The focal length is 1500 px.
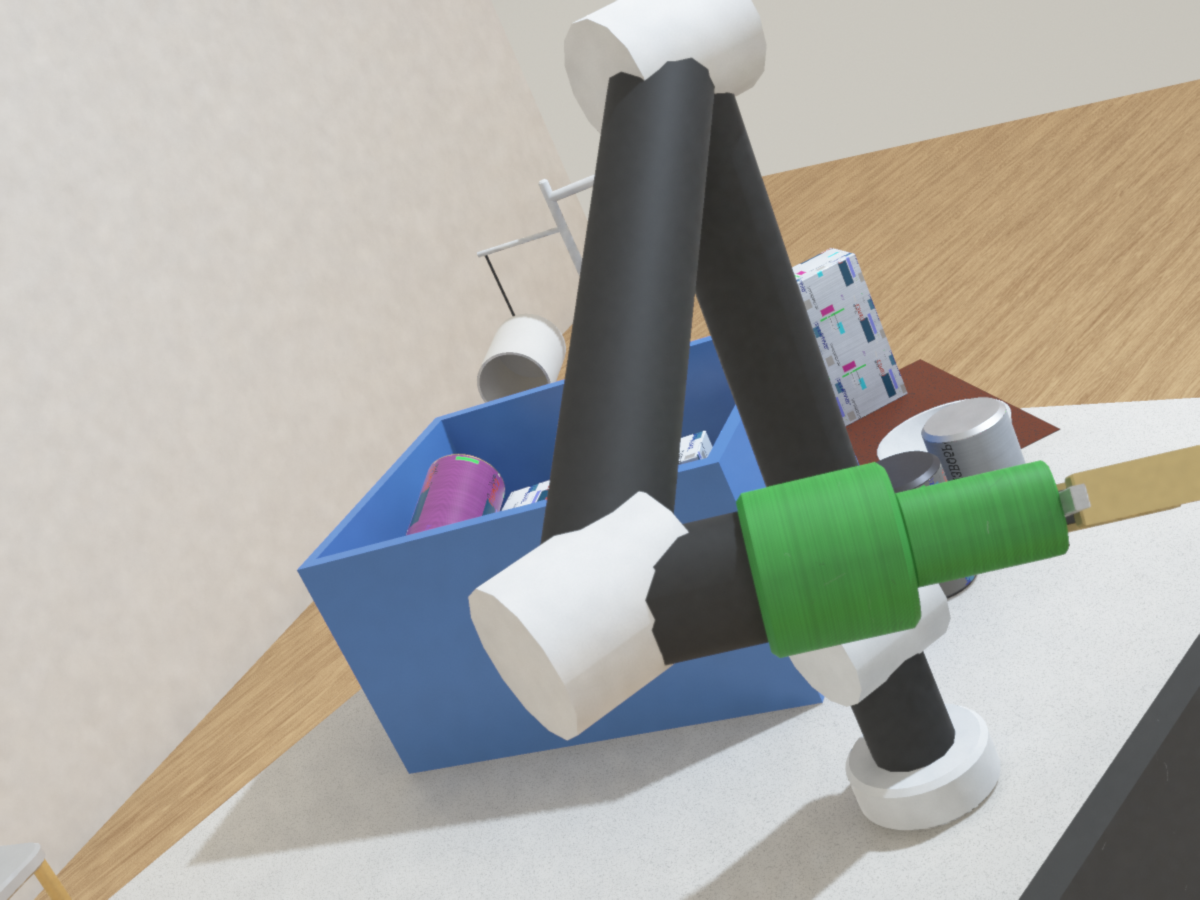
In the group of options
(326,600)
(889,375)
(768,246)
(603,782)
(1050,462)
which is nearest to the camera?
(768,246)

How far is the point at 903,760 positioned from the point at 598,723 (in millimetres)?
335

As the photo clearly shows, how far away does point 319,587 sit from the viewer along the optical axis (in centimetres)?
128.4

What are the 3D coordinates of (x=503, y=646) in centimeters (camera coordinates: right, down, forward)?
(-4.2, 8.5, 64.8)

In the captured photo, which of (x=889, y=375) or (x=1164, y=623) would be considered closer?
(x=1164, y=623)

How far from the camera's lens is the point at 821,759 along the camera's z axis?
111.1 cm

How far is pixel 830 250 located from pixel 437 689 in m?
0.688

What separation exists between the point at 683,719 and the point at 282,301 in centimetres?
369.9

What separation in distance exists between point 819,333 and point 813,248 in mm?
4221

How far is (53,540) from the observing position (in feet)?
12.360

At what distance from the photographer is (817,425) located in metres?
0.900

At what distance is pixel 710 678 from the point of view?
120.0 centimetres

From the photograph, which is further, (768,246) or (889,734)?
(889,734)

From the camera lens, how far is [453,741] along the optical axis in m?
1.318

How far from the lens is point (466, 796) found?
1.277m

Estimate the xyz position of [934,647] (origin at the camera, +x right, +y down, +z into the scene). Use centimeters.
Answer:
(26.4, 15.6, 118.4)

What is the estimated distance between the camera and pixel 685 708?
1222 millimetres
